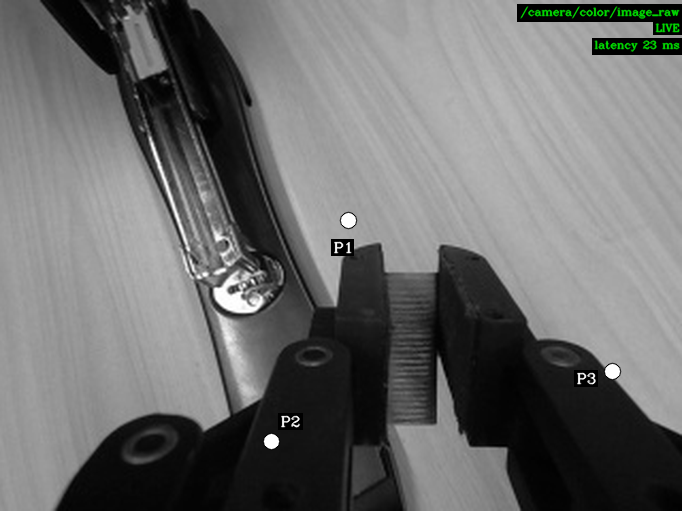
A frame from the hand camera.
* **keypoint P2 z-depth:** 5.3 centimeters
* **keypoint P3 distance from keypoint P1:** 11.8 centimeters
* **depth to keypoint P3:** 16.6 centimeters
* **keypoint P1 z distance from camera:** 19.7 centimeters
